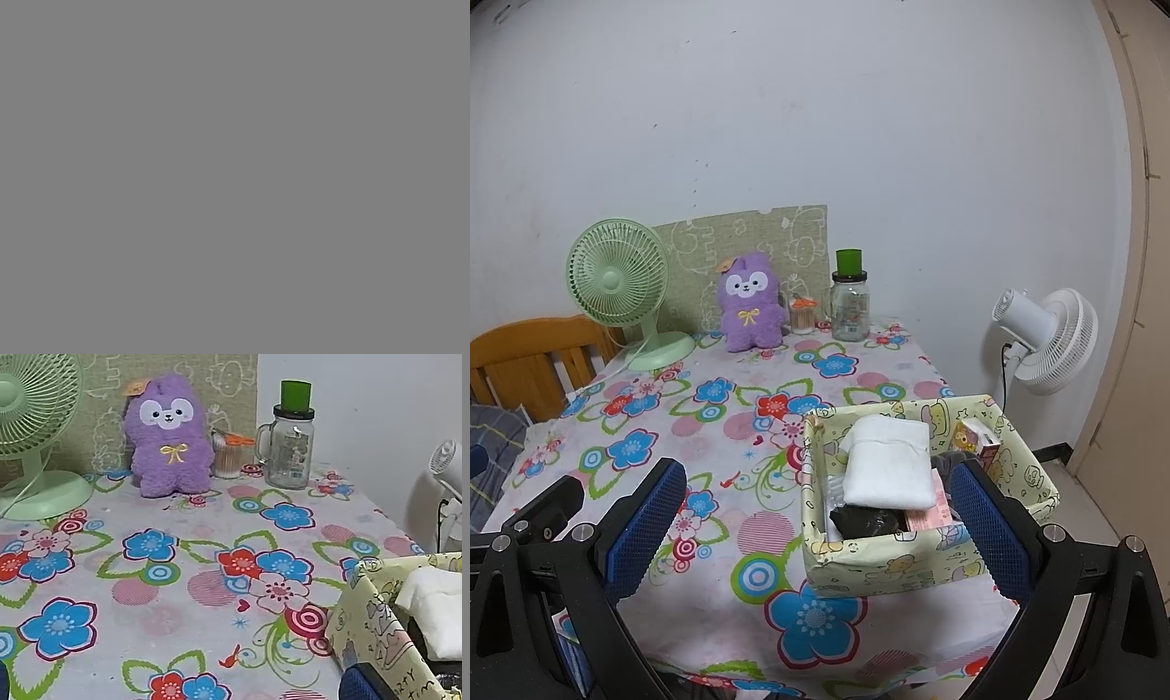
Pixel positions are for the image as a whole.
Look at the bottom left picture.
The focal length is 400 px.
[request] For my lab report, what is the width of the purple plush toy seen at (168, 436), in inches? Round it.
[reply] 5 in
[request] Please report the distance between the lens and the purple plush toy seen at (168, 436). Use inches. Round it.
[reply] 25 in
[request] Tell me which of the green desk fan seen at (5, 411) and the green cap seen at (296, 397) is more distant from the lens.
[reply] the green cap
